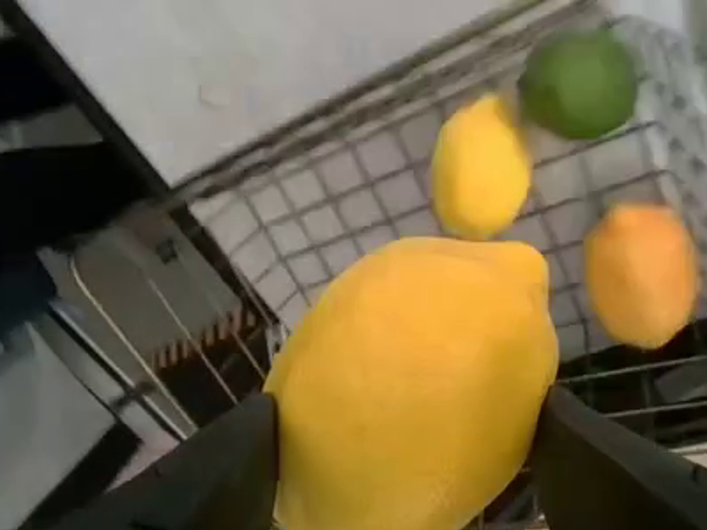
**If someone denied that the yellow lemon is nearer the camera than the orange-yellow fruit near (642, 271), would they be right or wrong?**
wrong

**If this camera image were flipped horizontally once, which side of the yellow lemon would the orange-yellow fruit near (642, 271) be on: right or left?**
left

**After mirroring the image top-to-bottom, is the orange-yellow fruit near (642, 271) on the right or left side?**
right

**In a camera frame with z pointing forward, is the z-offset from the orange-yellow fruit near (642, 271) to the yellow lemon negative or positive?**
negative

